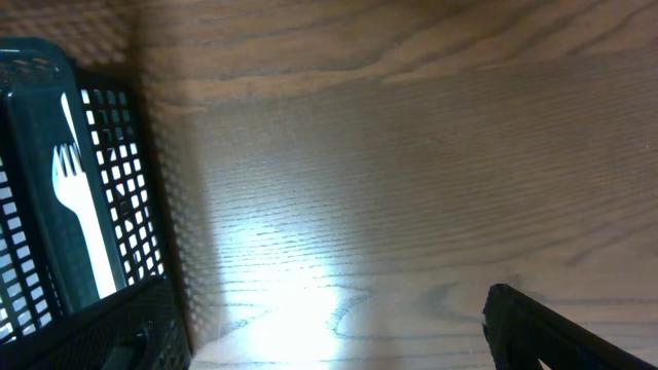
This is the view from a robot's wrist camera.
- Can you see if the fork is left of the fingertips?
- yep
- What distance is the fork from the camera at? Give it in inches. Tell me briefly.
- Roughly 10.3 in from the viewpoint.
